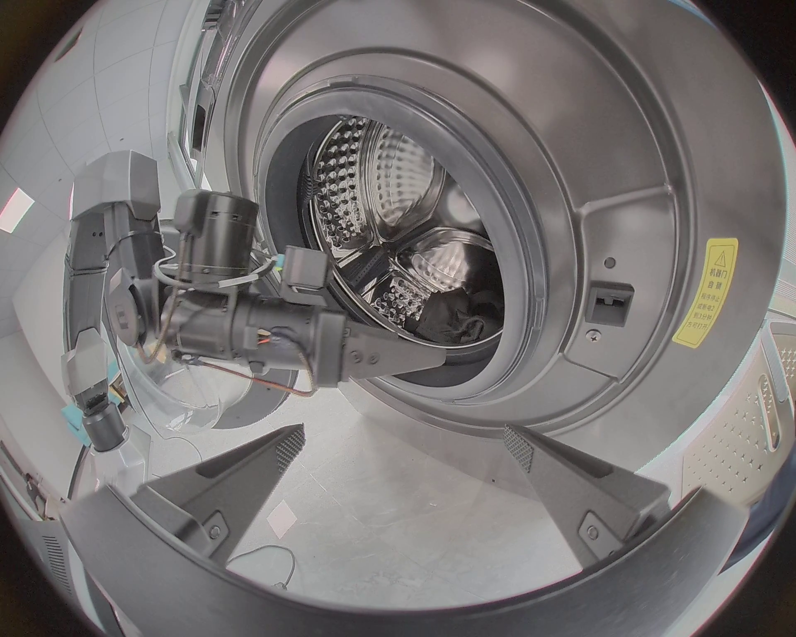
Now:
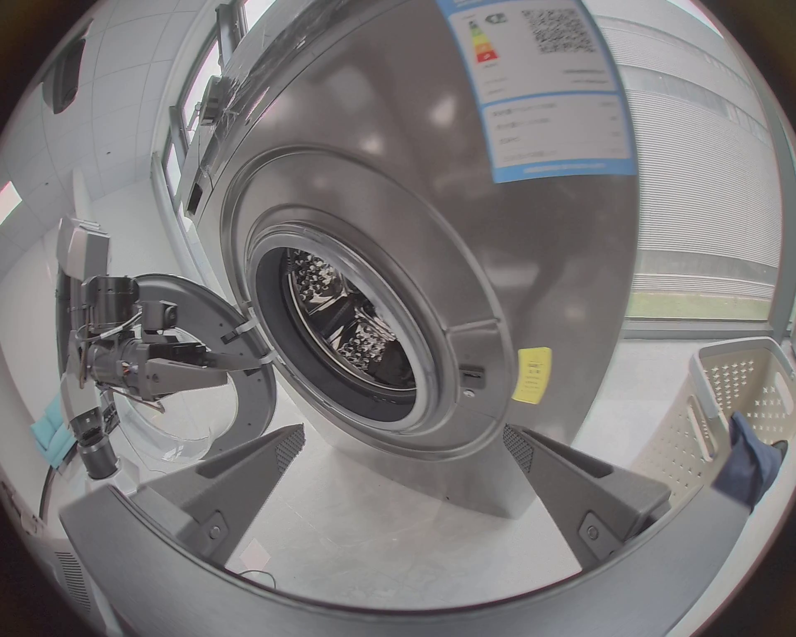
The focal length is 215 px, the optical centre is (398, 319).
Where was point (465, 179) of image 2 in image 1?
out of view
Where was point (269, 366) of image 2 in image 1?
hidden
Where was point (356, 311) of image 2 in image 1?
[389, 263]
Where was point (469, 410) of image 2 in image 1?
[581, 365]
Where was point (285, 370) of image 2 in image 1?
hidden
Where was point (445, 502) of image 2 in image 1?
[486, 482]
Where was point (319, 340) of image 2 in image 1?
[349, 289]
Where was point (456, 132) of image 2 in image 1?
out of view
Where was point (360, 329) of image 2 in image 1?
[394, 283]
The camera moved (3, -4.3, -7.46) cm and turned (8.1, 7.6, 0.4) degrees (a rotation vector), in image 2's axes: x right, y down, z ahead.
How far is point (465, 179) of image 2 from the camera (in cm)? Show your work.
In image 1: out of view, so can't triangulate
Depth ≈ 8.8 cm
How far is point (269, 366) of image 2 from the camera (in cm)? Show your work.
In image 1: hidden, so can't triangulate
Depth ≈ 38.5 cm
